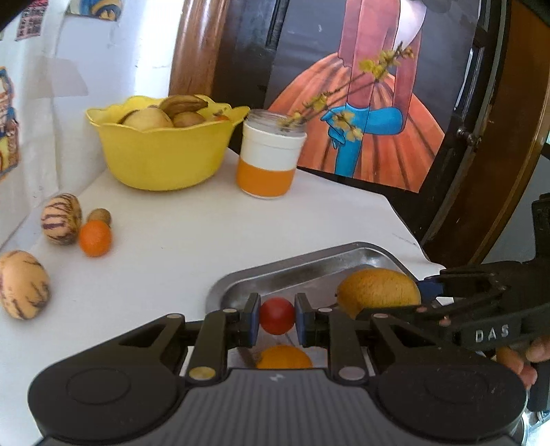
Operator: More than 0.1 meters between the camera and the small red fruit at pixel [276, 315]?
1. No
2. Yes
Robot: 2
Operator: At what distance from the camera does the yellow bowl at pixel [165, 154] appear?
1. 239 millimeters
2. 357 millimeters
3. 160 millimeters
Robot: 1
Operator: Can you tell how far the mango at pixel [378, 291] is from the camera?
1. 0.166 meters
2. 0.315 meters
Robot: 1
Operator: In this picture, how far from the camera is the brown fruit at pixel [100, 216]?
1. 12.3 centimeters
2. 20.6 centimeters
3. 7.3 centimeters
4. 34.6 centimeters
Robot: 2
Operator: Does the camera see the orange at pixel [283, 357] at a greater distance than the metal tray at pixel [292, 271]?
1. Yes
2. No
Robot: 2
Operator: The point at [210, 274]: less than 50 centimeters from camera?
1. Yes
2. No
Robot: 1
